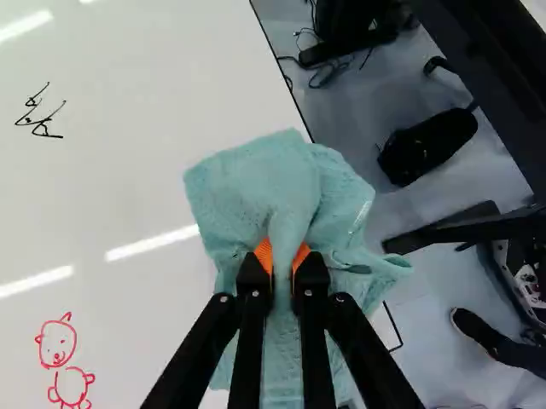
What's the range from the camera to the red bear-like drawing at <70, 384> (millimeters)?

188 millimeters.

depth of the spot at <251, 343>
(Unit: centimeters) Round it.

10 centimeters.

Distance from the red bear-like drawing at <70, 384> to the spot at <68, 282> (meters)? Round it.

0.10 meters.

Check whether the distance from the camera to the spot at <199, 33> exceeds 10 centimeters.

Yes.

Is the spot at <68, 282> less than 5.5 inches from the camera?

No.

